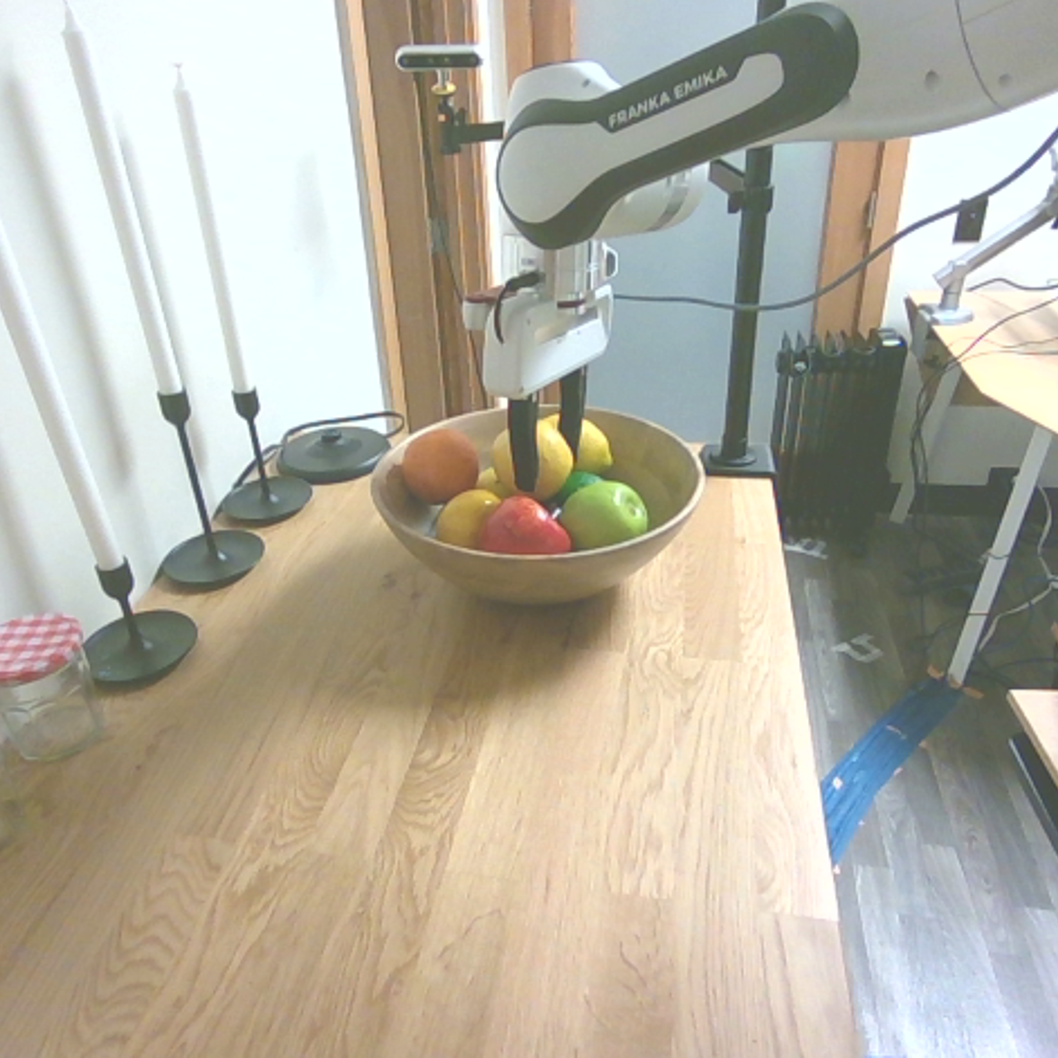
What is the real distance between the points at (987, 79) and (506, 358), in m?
0.367
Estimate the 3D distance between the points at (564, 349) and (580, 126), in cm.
23.9
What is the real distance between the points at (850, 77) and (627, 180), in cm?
14.0
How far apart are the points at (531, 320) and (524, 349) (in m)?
0.025
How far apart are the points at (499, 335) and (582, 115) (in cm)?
18.7
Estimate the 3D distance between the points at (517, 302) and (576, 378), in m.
0.145
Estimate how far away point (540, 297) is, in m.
0.751
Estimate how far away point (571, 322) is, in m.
0.807
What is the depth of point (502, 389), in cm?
73.8
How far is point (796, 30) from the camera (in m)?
0.495
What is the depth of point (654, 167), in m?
0.564
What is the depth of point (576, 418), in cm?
87.1
